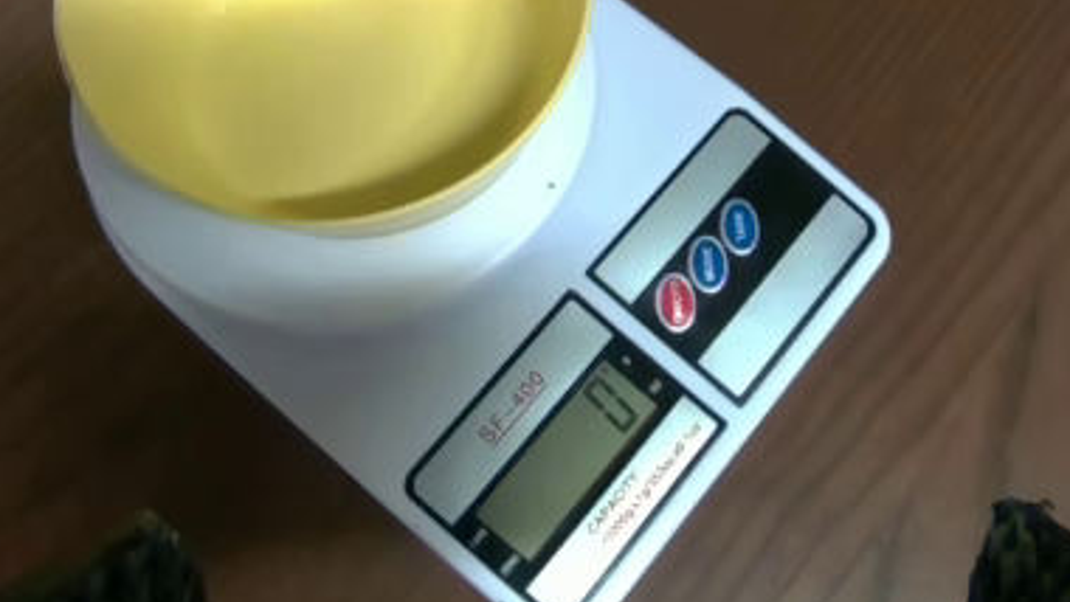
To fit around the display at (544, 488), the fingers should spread 1.8 cm.
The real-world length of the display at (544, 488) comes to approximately 5.2 cm.
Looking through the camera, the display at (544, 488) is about 23.5 cm away.
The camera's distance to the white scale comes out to 23.9 cm.
